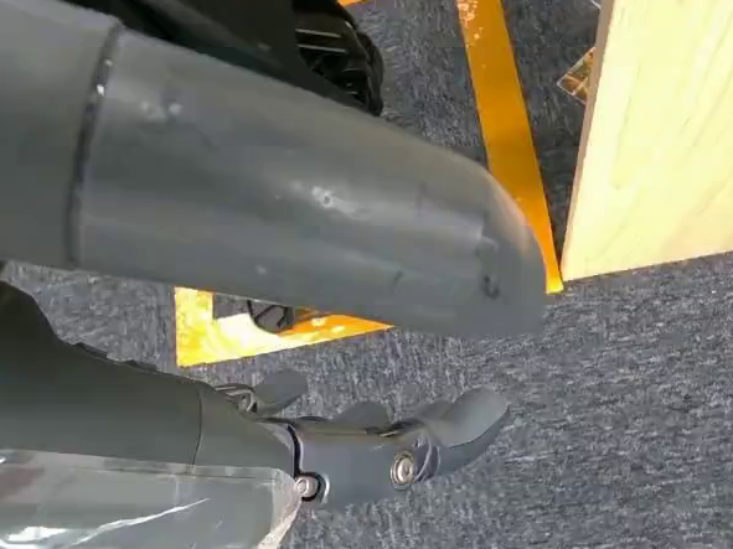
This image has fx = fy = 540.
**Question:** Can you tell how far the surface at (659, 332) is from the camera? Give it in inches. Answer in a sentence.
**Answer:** I'd say 24.1 in.

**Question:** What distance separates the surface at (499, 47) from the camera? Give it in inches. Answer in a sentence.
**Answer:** It's 30.4 in away.

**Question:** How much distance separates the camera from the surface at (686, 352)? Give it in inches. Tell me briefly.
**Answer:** Close to 23.5 in.

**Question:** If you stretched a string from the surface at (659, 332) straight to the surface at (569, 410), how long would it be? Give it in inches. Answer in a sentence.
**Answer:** It comes to 5.3 in.

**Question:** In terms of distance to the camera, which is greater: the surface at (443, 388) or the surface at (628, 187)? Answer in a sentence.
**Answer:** That's the surface at (443, 388).

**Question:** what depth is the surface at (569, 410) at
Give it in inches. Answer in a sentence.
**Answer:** That's 24.2 in.

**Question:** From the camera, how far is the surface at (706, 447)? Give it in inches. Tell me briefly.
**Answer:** Depth: 22.4 in.

